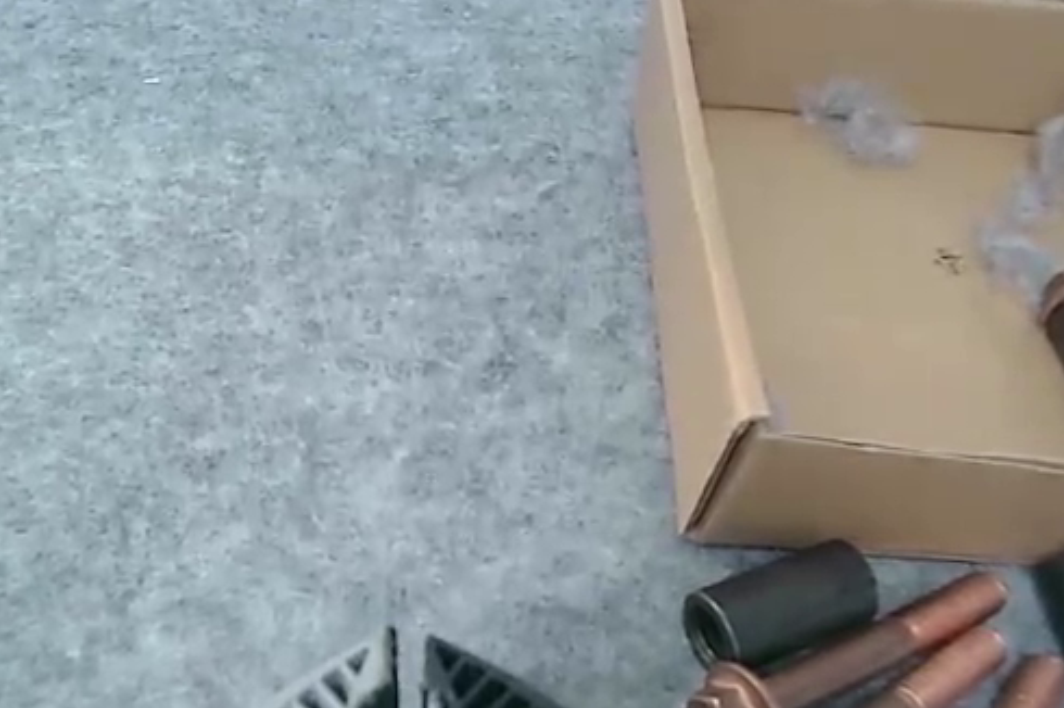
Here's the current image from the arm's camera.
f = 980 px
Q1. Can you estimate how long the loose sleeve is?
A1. Probably 3.3 centimeters.

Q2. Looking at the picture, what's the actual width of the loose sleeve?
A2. I'd estimate 1.6 centimeters.

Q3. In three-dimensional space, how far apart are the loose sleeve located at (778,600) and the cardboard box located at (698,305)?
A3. Straight line: 5.7 centimeters.

